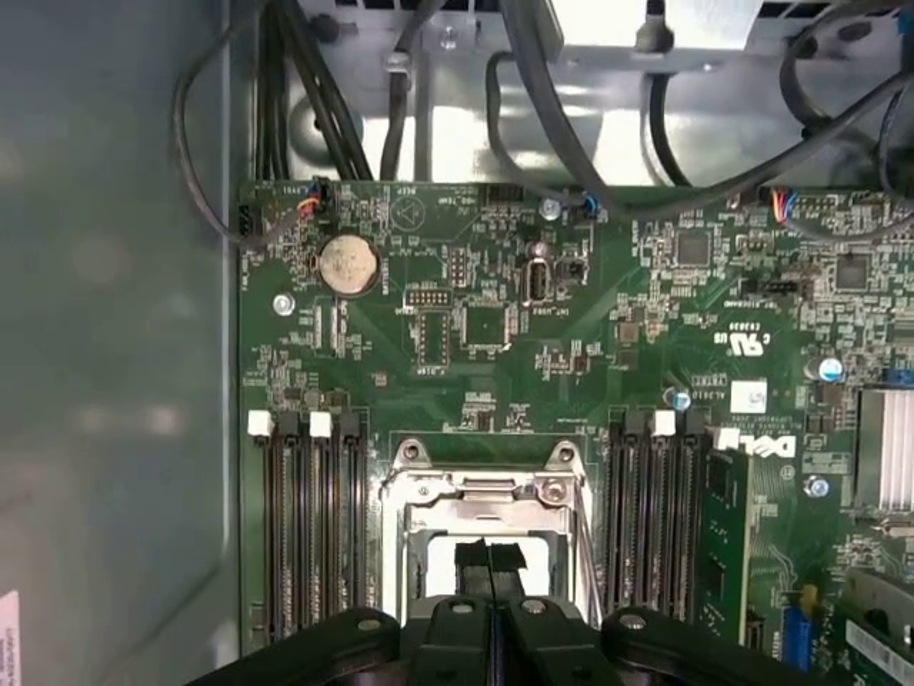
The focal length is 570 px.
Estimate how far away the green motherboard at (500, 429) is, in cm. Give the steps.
Actual span ≈ 22.6 cm
Endpoints: (242, 425), (887, 437)
Span in the image = √((887 − 242)² + (437 − 425)²) = 645 px
Depth = focal length × actual span / span in the image = 570 × 22.6 / 645 = 20.0 cm
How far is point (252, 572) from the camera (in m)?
0.21
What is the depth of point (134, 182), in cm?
14.4
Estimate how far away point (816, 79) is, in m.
0.22
